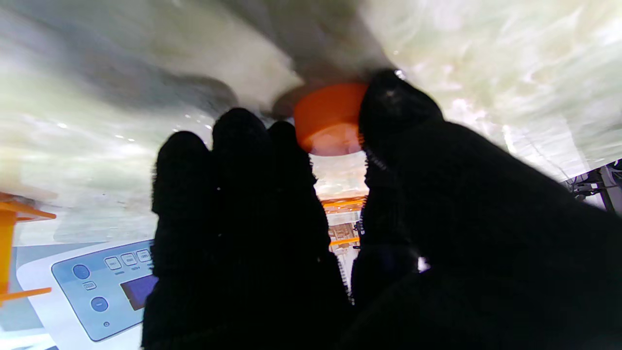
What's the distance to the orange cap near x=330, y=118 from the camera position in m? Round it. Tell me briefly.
0.09 m.
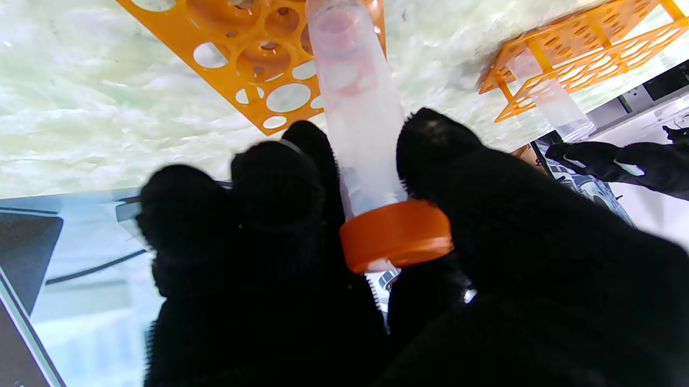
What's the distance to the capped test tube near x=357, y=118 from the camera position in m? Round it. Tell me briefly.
0.11 m.
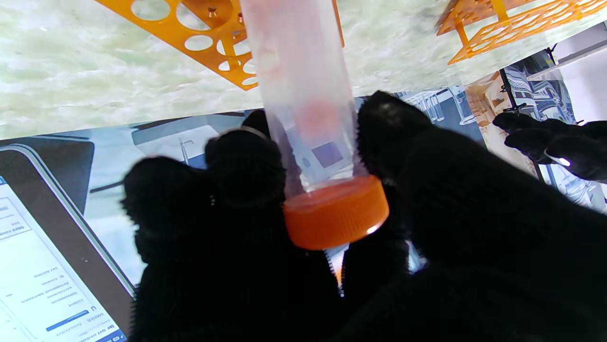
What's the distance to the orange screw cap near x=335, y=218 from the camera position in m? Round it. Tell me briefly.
0.08 m.
